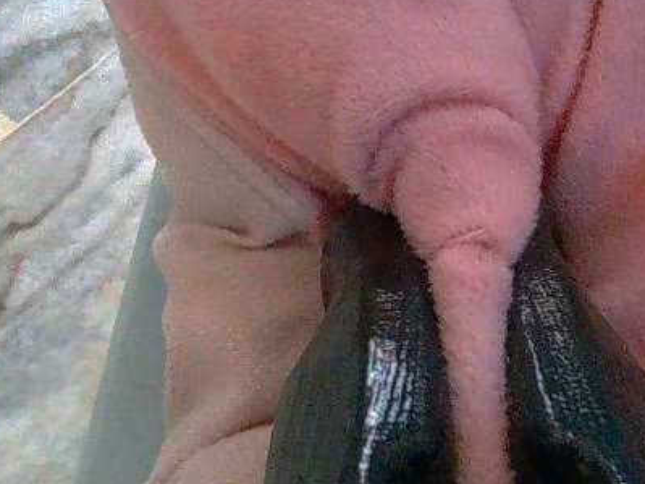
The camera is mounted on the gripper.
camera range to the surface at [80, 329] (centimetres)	43.9
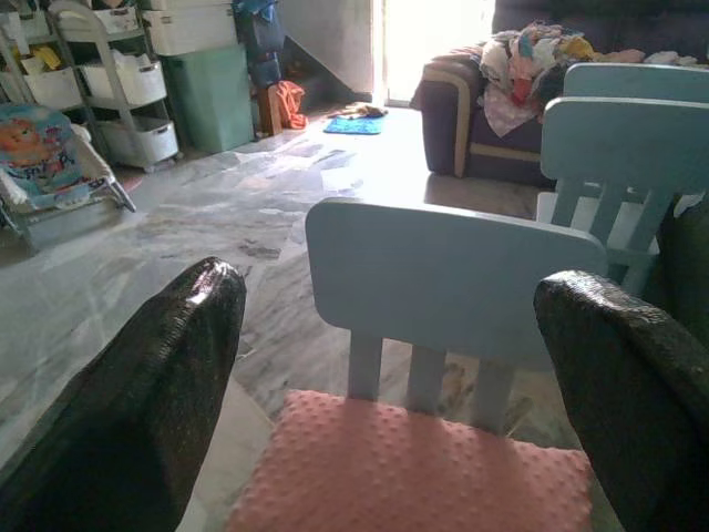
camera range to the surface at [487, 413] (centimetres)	62.4
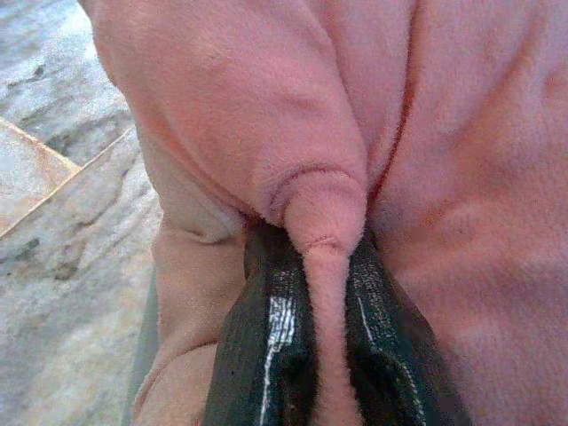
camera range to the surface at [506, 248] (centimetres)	7.3
